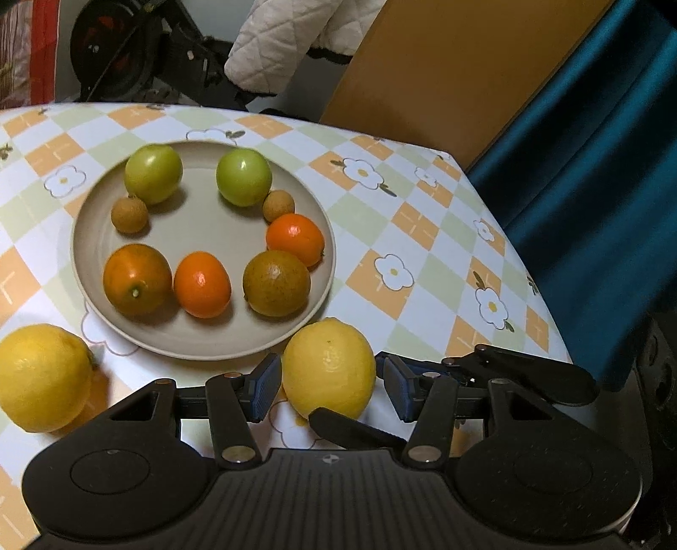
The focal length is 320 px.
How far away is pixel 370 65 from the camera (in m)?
0.464

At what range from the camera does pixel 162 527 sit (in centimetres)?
3.6

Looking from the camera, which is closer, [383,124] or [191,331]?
[191,331]

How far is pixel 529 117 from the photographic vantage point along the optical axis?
0.446m

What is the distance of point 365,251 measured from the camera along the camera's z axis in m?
0.297

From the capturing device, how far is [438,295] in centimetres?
30.8

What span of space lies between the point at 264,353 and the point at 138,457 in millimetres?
151

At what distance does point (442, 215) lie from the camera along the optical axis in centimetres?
39.6

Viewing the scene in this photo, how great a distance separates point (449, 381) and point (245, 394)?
0.071 metres

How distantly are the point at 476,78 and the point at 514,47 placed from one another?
10.3 centimetres

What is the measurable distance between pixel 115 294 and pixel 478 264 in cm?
38.2

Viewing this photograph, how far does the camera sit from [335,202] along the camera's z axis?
318 millimetres

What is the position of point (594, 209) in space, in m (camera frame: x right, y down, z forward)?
(0.463, -0.137, 0.401)

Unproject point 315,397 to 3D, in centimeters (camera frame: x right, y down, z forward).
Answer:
(-0.9, 5.8, 15.9)

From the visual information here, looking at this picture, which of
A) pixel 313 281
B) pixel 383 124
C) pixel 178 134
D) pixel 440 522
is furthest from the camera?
pixel 383 124

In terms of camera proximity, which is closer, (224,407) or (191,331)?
(224,407)

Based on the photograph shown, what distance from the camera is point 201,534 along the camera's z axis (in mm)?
37

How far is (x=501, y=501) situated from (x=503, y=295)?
0.373 m

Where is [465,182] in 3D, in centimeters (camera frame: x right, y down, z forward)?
(23.7, -18.5, 50.2)

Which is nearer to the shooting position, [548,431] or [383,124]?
[548,431]

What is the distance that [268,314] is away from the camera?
0.199 meters

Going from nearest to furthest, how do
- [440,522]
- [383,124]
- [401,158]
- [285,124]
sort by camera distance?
[440,522], [285,124], [401,158], [383,124]

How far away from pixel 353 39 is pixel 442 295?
621 millimetres
